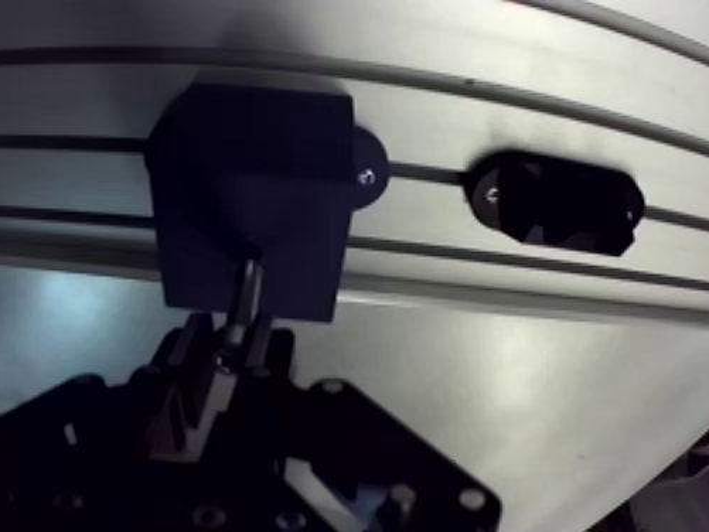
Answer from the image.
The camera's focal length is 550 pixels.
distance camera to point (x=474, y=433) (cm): 42
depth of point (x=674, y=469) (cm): 51
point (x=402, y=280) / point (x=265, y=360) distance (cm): 18
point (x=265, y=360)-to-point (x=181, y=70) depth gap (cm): 8
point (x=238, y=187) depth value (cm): 19
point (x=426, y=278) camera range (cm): 32
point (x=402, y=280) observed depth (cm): 32
